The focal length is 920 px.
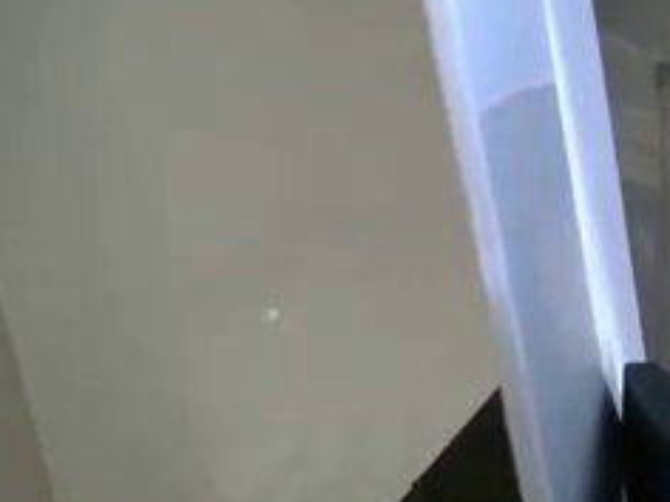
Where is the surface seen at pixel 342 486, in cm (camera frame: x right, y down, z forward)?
(0.2, 4.7, 18.6)

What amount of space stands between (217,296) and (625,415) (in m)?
0.11

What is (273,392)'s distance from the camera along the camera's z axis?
0.619 ft

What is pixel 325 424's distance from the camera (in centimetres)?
18.5

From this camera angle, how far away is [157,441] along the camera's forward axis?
0.664ft

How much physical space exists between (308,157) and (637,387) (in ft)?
0.32

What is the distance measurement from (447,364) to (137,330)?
0.07m

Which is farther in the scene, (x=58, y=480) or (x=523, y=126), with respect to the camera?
(x=58, y=480)

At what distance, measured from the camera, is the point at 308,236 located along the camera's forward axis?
180 millimetres

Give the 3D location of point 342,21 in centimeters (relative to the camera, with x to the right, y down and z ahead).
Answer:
(0.2, -4.2, 17.0)

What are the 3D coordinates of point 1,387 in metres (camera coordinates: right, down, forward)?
(-0.070, 0.029, 0.211)

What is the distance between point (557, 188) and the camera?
8.8 cm

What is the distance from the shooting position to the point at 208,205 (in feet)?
0.62

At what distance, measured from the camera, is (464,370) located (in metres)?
0.17

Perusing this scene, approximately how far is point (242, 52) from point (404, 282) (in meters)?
0.05

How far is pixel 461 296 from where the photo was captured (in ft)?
0.55

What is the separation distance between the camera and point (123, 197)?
195mm

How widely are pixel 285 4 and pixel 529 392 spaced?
121 mm

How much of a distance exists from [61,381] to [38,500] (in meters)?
0.03

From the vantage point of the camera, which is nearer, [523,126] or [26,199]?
[523,126]
